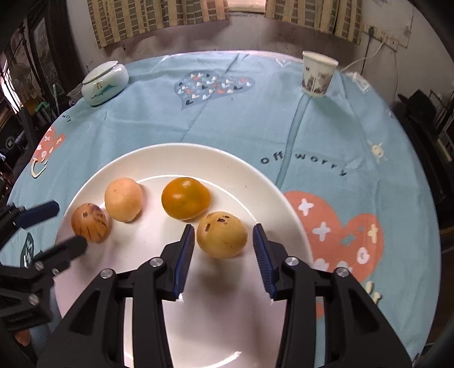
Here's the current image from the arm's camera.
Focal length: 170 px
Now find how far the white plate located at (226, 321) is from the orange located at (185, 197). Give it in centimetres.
11.1 centimeters or so.
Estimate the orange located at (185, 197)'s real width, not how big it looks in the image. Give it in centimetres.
Probably around 4.1 centimeters.
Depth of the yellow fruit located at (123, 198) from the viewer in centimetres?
It's about 14.5 centimeters away.
